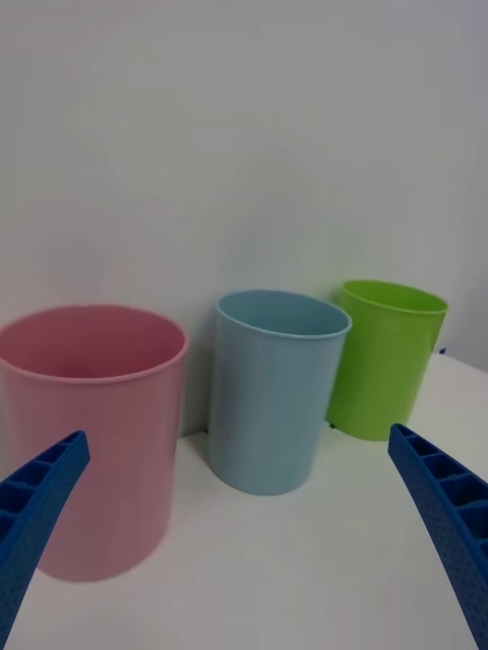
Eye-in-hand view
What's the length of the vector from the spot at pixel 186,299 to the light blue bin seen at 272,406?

approx. 0.175 metres

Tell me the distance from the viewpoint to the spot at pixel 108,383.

approx. 0.297 metres

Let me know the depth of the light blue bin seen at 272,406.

approx. 0.453 metres

